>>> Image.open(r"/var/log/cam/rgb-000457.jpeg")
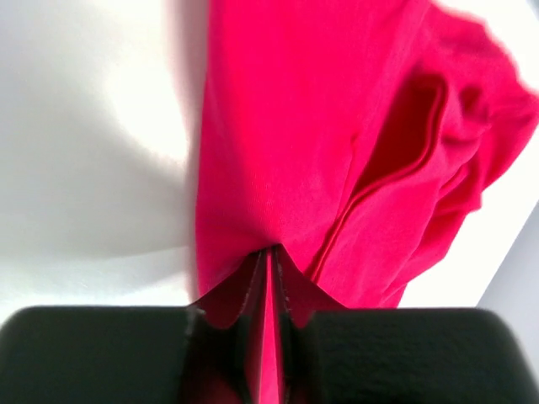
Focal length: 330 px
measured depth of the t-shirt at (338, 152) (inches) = 6.5
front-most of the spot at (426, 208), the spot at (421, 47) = spot at (421, 47)
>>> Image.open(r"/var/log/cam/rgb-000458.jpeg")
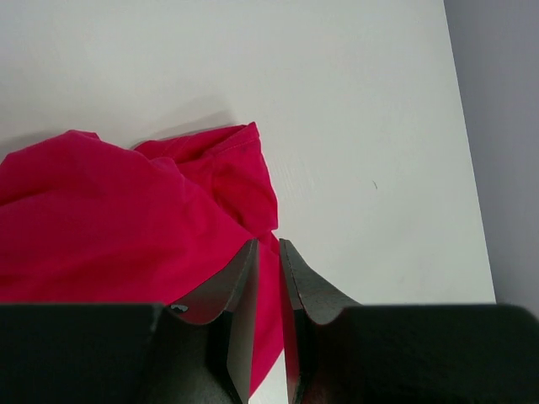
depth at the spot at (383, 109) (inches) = 16.7
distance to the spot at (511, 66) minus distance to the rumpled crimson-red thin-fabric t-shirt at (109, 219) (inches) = 12.9
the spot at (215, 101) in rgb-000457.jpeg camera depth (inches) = 4.6
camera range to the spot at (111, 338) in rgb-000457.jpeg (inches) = 1.2
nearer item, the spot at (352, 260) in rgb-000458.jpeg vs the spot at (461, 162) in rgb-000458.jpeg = spot at (352, 260) in rgb-000458.jpeg
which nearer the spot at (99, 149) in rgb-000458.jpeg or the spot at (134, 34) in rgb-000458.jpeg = spot at (99, 149) in rgb-000458.jpeg
